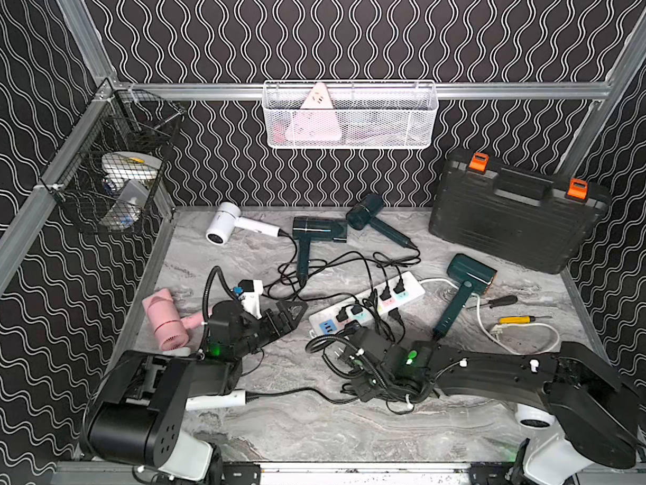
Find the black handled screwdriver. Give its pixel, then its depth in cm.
(510, 299), 102.1 cm
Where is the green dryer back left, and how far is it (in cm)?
(306, 229), 110.9 cm
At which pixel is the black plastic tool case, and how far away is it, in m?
(541, 222), 0.947 m
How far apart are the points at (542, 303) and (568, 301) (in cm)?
7.2
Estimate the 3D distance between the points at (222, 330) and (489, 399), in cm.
45.4
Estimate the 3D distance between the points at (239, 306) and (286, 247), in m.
0.409
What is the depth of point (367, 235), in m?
1.168
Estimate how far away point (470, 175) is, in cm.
94.3
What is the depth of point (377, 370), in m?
0.656
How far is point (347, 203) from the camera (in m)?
1.261
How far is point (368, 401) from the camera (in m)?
0.752
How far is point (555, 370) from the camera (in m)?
0.476
